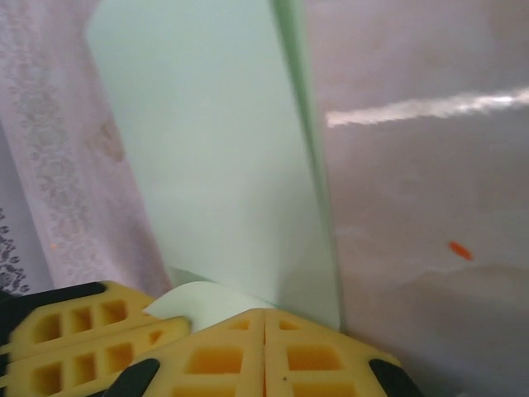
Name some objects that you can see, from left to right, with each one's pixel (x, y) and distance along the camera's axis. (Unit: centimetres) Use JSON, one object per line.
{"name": "light green paper", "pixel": [202, 100], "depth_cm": 9.6}
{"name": "small orange piece", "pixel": [458, 249], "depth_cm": 5.5}

